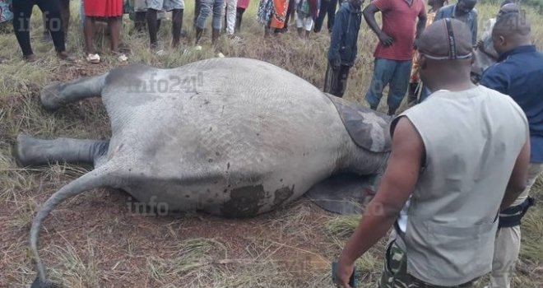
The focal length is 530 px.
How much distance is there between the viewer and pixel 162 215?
3322 mm

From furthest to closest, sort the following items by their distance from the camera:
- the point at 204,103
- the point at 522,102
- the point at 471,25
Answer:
the point at 471,25
the point at 204,103
the point at 522,102

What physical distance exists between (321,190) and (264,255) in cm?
86

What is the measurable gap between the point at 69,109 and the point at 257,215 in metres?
1.88

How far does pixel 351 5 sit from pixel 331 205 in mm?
2270

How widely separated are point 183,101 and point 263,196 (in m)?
0.76

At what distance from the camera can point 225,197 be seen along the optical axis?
3154 mm

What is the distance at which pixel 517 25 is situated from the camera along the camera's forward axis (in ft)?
8.71

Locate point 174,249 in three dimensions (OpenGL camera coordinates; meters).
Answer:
(-0.56, -0.61, -3.08)

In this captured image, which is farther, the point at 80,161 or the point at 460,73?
the point at 80,161

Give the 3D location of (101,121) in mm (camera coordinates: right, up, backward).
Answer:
(-1400, 186, -4383)

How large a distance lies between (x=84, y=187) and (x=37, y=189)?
793mm

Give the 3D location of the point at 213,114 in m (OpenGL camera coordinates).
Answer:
(-0.35, 0.17, -3.17)

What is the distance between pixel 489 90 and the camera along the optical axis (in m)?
1.80

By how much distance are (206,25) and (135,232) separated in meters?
4.04

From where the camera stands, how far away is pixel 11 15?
5.18 meters

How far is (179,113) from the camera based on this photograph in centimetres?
317

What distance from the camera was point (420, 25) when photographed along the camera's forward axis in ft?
17.3

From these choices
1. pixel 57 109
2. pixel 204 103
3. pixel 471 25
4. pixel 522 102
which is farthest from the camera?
pixel 471 25

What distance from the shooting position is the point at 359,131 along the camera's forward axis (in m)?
3.73

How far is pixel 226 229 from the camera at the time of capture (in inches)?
128

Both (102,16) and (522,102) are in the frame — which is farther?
(102,16)

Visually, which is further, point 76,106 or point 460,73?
point 76,106
